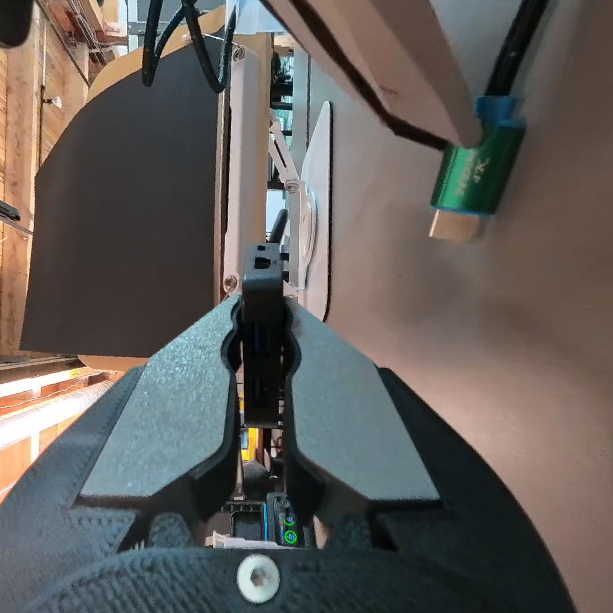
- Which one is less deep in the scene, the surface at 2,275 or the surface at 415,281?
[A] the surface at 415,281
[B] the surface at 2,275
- [A] the surface at 415,281
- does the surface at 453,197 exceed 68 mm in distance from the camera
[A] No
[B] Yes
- [B] Yes
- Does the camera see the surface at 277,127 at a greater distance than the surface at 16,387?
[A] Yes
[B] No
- [B] No
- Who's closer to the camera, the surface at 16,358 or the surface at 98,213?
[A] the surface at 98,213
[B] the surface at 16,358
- [A] the surface at 98,213
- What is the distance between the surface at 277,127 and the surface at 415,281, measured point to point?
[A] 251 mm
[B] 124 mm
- [A] 251 mm
